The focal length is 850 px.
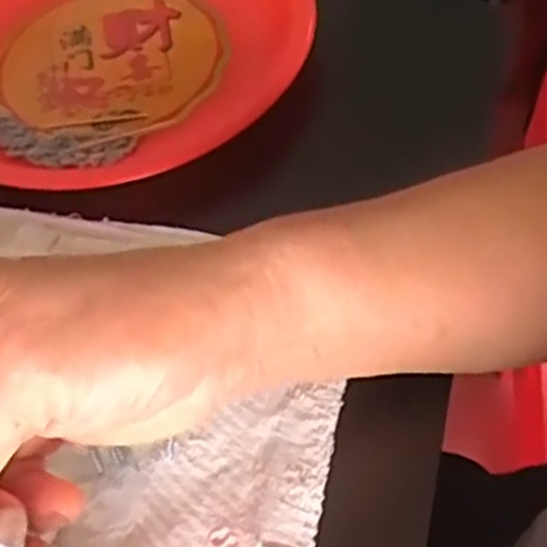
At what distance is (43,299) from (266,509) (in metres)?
0.137

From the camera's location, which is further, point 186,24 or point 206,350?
point 186,24

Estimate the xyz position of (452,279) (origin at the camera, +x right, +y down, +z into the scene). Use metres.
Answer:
(0.063, 0.002, 0.299)

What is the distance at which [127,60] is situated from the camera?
0.477 m

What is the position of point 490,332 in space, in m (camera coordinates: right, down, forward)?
(0.081, 0.022, 0.317)

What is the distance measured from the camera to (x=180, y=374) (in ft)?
0.799

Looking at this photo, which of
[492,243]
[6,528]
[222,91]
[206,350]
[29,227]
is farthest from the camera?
[222,91]

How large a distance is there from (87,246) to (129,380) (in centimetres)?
18.5

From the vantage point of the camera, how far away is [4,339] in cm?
22.0

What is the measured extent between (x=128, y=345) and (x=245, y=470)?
4.84 inches

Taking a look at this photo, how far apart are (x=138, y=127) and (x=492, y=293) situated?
22.7 centimetres

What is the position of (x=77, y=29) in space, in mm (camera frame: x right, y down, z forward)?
(-117, -146, 502)

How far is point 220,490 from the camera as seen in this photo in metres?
0.330

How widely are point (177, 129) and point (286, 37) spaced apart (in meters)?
0.078

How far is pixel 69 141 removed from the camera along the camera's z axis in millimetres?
449

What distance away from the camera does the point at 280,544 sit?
0.311 meters

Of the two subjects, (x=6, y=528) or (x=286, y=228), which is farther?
(x=286, y=228)

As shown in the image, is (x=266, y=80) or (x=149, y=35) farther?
(x=149, y=35)

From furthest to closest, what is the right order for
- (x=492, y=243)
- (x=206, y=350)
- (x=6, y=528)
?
(x=492, y=243), (x=206, y=350), (x=6, y=528)

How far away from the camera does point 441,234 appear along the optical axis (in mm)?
301

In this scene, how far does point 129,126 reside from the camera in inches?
17.84

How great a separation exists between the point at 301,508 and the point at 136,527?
6.4 centimetres

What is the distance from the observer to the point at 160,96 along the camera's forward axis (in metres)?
0.462
